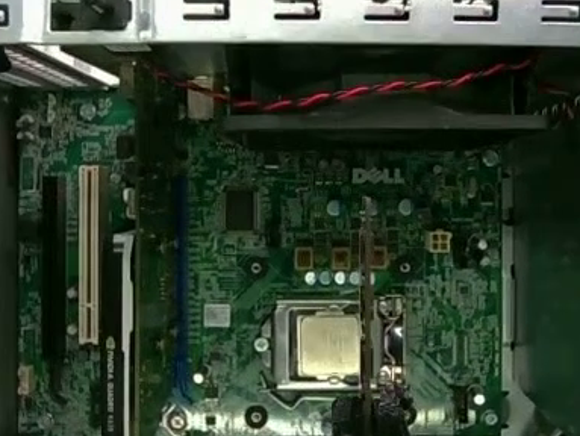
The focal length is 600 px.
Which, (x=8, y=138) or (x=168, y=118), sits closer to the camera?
(x=168, y=118)

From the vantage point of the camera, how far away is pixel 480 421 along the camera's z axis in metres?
0.304

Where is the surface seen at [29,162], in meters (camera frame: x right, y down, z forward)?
(-0.130, -0.028, 0.307)

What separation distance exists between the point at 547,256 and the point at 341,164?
10.7 cm

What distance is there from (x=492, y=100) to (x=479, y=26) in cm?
2.4

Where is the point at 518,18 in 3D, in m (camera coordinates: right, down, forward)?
(0.057, -0.049, 0.142)

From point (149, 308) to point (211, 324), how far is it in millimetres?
63

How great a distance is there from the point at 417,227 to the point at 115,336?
15.1 cm

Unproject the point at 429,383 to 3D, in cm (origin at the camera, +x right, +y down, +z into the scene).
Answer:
(7.1, 8.4, 30.5)

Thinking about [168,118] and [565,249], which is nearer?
[565,249]

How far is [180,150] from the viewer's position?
29.9cm

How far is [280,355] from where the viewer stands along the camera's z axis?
11.87 inches

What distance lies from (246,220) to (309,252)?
0.036m

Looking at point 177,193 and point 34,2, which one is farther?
point 177,193

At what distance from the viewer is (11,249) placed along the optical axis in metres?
0.306

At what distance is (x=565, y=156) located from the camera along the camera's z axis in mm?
240

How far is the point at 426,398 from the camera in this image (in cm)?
30.6

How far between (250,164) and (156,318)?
9.0 cm

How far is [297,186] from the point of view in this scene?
0.303 m

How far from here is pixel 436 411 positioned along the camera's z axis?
0.306 meters

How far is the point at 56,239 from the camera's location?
0.995 feet

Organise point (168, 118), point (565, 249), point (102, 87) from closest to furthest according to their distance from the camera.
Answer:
point (565, 249)
point (168, 118)
point (102, 87)

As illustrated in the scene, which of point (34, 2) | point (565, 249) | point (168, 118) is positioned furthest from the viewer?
point (168, 118)
